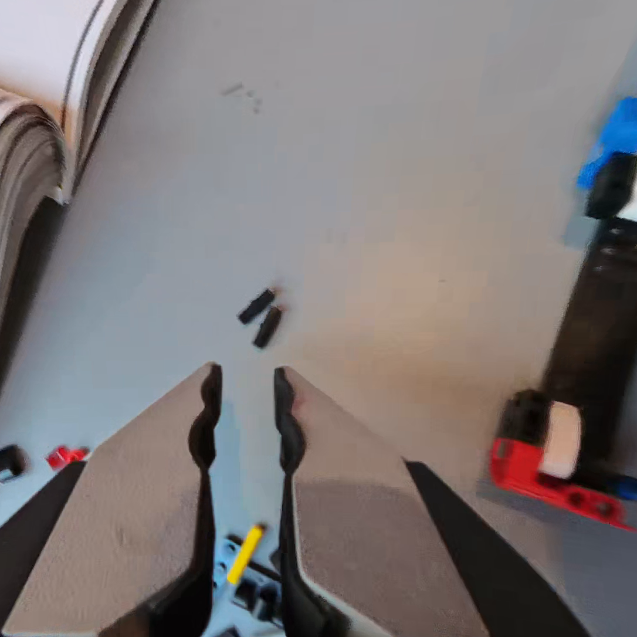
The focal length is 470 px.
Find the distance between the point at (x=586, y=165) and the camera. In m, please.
0.181
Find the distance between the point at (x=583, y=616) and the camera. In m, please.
0.155
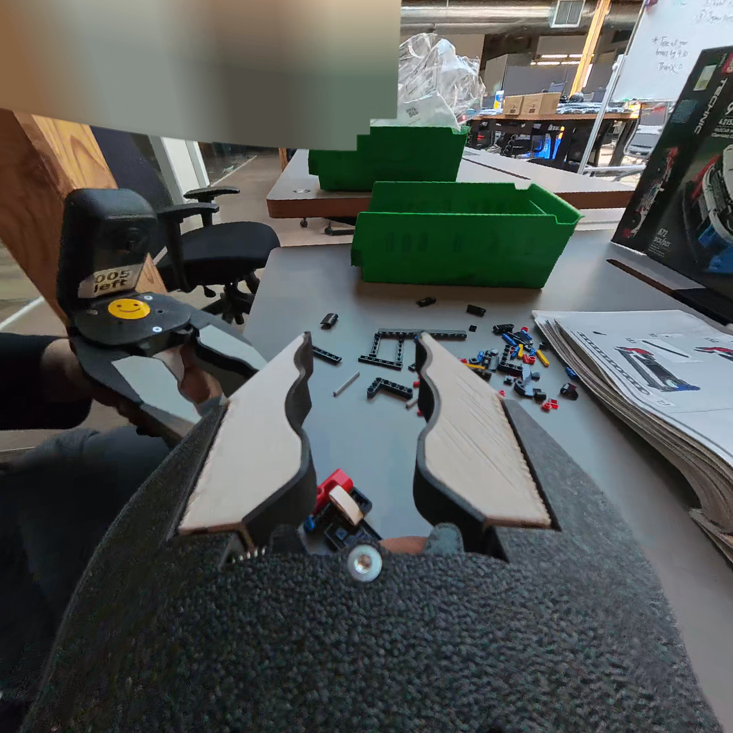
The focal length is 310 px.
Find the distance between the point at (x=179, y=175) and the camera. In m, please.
3.848
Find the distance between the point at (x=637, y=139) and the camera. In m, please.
3.714
